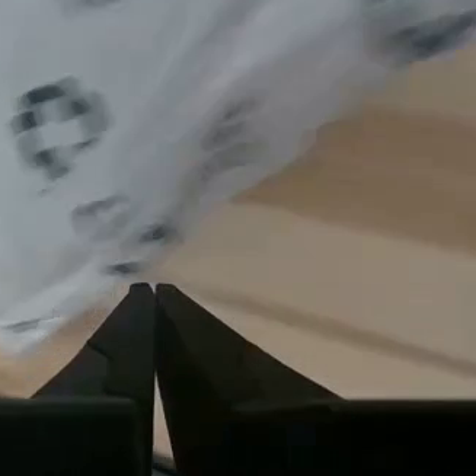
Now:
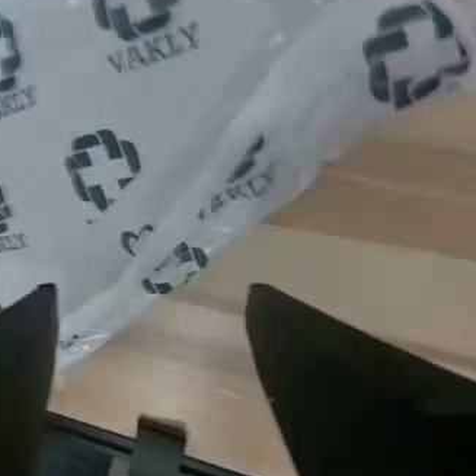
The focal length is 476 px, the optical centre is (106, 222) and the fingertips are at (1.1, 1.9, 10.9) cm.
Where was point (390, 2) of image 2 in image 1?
out of view
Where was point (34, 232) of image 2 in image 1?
out of view
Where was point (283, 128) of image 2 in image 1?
[265, 86]
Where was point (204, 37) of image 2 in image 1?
out of view
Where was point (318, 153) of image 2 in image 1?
[305, 118]
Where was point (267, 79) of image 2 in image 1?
[246, 23]
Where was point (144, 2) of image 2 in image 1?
out of view
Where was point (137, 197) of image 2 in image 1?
[95, 165]
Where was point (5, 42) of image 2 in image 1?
out of view
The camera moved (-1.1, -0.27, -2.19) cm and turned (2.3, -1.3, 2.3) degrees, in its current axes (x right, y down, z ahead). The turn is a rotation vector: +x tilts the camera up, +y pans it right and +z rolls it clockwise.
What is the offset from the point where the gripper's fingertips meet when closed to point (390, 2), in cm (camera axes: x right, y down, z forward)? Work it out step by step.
In image 1: out of view, so can't triangulate
Estimated depth ~ 9.3 cm
Right of the camera = (x - centre x) * depth / focal length = (390 - 106) * 9.3 / 476 = 5.5 cm
Down from the camera = (y - centre y) * depth / focal length = (2 - 222) * 9.3 / 476 = -4.3 cm
Offset = (right, down, depth) - fingertips = (5.5, -4.3, 9.3) - (1.1, 1.9, 10.9) = (4.4, -6.2, -1.6) cm
Would closing now pinch that exact spot? no
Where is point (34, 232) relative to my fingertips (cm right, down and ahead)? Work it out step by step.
In image 1: out of view, so can't triangulate
Estimated depth ~ 16.0 cm
Right of the camera = (x - centre x) * depth / focal length = (34 - 106) * 16.0 / 476 = -2.4 cm
Down from the camera = (y - centre y) * depth / focal length = (232 - 222) * 16.0 / 476 = 0.3 cm
Offset = (right, down, depth) - fingertips = (-2.4, 0.3, 16.0) - (1.1, 1.9, 10.9) = (-3.5, -1.6, 5.1) cm
Would closing now pinch that exact spot? no
